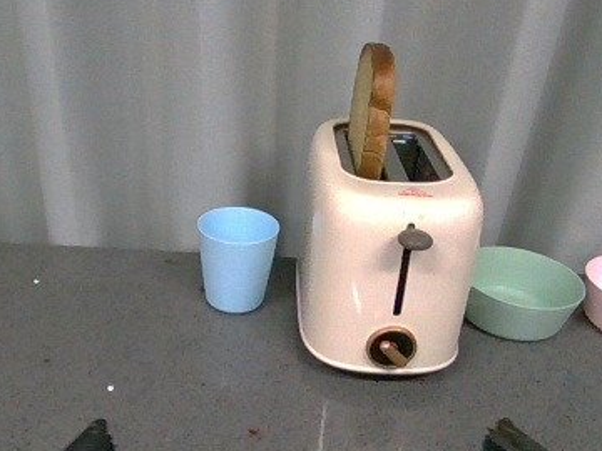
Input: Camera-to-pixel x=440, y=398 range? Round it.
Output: About 22 inches.
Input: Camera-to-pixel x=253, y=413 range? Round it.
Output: About 20 inches.
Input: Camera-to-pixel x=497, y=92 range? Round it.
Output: About 27 inches.
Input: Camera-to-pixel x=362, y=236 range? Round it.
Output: About 20 inches.
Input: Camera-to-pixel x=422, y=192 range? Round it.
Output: About 20 inches.
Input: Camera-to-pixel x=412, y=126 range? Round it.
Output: About 27 inches.
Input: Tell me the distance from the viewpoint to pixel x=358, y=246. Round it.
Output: About 20 inches.
